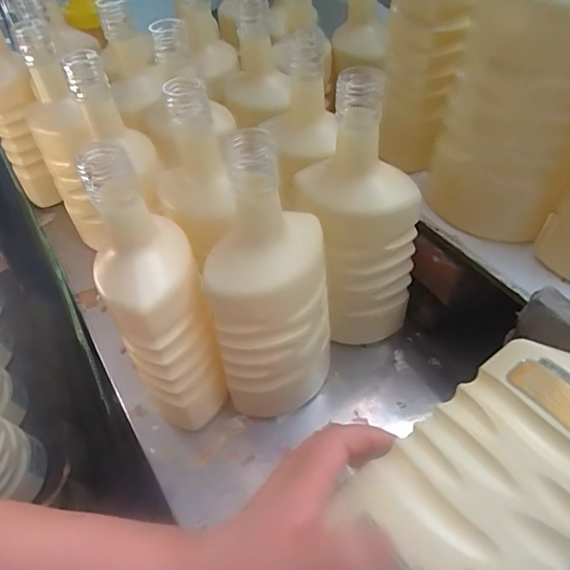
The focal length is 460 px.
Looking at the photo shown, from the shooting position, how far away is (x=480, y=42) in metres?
0.306

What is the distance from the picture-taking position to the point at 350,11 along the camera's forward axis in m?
0.485

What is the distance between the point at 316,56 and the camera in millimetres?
348

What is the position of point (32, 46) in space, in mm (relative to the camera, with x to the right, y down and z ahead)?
(-217, -205, 383)

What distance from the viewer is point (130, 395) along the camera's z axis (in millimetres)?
447

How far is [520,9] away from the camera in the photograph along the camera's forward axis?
0.902 ft

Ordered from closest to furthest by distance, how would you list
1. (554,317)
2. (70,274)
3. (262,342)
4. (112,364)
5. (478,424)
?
1. (478,424)
2. (554,317)
3. (262,342)
4. (112,364)
5. (70,274)

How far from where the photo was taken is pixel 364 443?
0.281 m

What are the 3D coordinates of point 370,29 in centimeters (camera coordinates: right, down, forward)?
(9.1, -27.5, 49.3)

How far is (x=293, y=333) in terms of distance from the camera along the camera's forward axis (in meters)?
0.336

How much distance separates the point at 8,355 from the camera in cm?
74.6

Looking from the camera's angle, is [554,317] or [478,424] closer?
[478,424]

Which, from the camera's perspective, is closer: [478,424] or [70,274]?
[478,424]

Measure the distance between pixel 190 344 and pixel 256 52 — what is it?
0.283 meters

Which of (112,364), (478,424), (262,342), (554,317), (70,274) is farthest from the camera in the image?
(70,274)

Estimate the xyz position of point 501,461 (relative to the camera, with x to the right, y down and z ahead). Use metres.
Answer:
(0.111, 0.091, 0.243)

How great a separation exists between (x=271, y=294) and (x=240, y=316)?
0.027 m

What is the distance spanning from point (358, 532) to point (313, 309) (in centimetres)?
14.8

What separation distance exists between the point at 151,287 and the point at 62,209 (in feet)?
1.296

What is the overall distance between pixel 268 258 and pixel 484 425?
15.7 cm

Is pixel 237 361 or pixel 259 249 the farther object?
pixel 237 361

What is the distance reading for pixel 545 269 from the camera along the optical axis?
1.155ft

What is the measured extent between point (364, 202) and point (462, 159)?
8.1 cm
